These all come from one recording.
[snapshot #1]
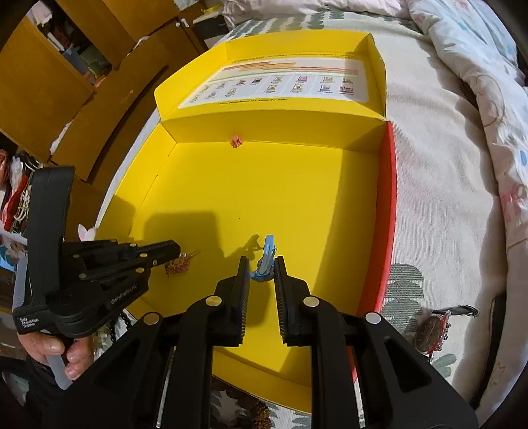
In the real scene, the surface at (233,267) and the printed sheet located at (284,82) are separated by 24.1 centimeters, point to point.
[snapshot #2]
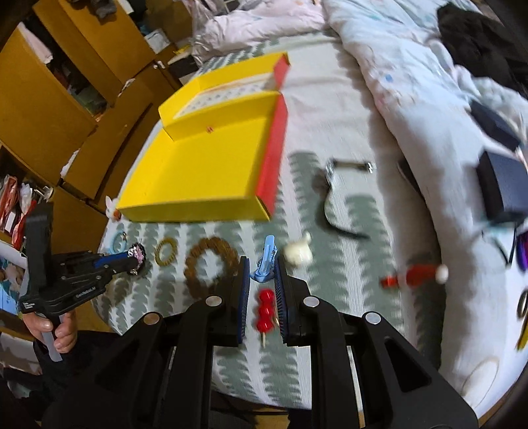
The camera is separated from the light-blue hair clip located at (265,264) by 12.8 centimeters.
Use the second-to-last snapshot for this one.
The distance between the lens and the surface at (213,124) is 25.9 centimeters.
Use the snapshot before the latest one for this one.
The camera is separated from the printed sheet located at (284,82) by 23.7 centimeters.
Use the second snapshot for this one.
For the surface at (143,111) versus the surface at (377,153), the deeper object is the surface at (143,111).
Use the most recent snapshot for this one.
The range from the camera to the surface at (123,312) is 29.5 centimeters.
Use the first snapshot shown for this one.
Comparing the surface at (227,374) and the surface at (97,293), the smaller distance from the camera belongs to the surface at (97,293).
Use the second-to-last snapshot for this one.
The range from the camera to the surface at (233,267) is 19.4 centimeters.
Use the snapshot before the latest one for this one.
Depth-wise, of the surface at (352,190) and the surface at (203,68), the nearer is the surface at (352,190).
